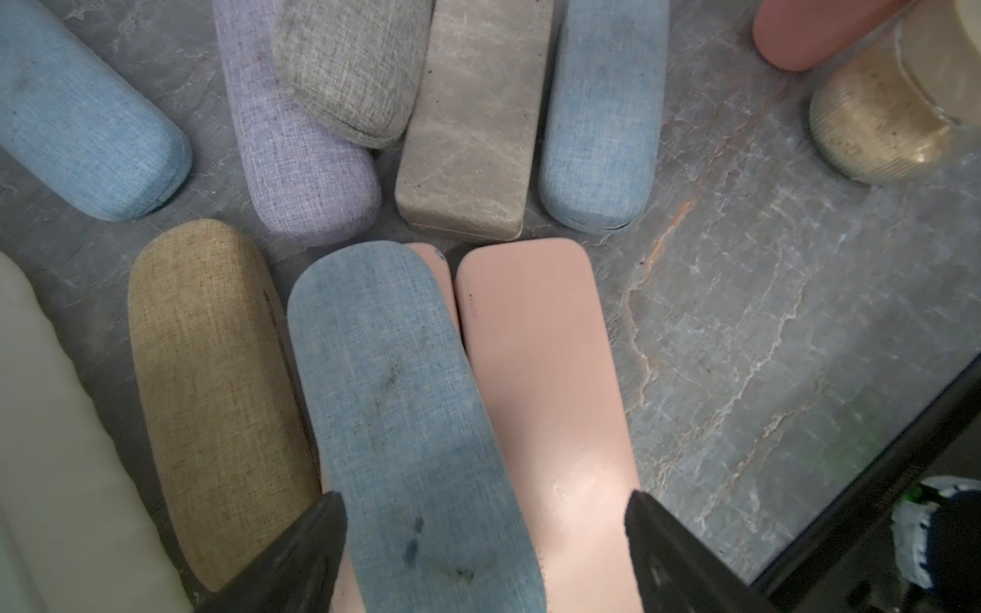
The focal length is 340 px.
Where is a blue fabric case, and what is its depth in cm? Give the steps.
Position in the image: (611, 60)
Endpoints: (549, 106), (660, 120)
Span in pixels = sqrt((660 - 549)**2 + (120 - 106)**2) = 112 px
True span ~ 5.9 cm
Distance from the camera = focal length * true span / span in pixels = 340 * 5.9 / 112 = 17.9 cm
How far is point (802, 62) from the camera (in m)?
0.227
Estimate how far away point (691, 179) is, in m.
0.217
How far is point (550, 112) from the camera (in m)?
0.183
